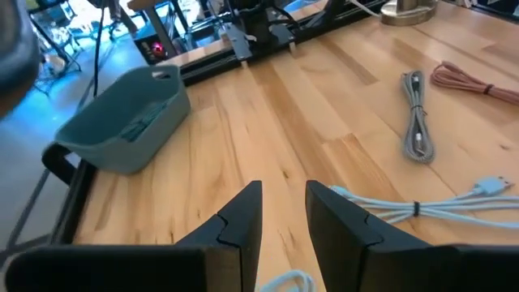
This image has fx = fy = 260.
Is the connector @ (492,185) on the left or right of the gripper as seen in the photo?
Right
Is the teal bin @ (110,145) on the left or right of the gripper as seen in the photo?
Left
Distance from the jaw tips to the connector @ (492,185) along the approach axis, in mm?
125mm
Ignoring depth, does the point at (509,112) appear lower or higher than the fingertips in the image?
Higher
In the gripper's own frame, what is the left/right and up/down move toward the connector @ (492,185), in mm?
Right by 209mm, down by 62mm
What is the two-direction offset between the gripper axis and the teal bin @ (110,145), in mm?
Left by 220mm, down by 64mm
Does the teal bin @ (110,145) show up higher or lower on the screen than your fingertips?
Higher
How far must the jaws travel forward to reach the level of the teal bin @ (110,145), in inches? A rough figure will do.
10in
